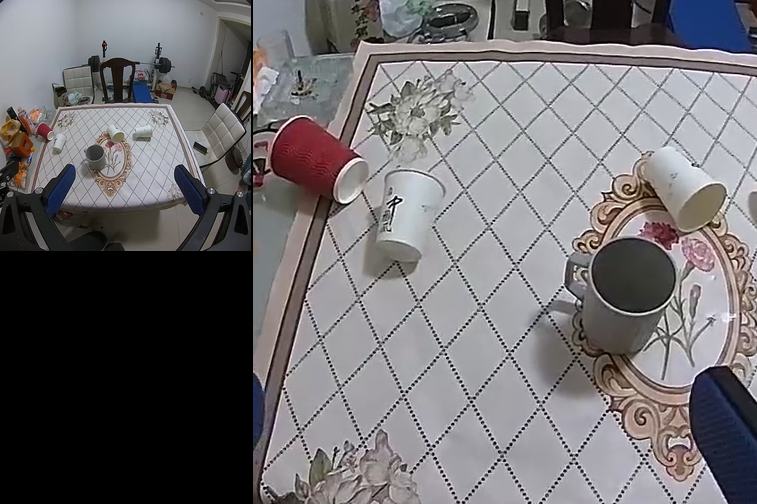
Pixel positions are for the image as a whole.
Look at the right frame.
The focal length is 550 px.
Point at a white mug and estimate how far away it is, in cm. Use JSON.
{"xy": [624, 294], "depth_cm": 48.5}
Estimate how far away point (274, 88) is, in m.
0.820
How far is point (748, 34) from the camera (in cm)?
188.7
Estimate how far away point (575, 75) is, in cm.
80.9
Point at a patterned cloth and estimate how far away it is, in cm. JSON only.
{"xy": [470, 411], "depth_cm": 51.3}
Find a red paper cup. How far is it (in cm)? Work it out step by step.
Position in the image: (318, 158)
Edges: (304, 189), (334, 135)
Size in the image = sqrt((334 - 304)^2 + (189 - 135)^2) = 62 px
Real size: about 7.7 cm
Depth = focal length * real size / size in the image = 550 * 7.7 / 62 = 68.3 cm
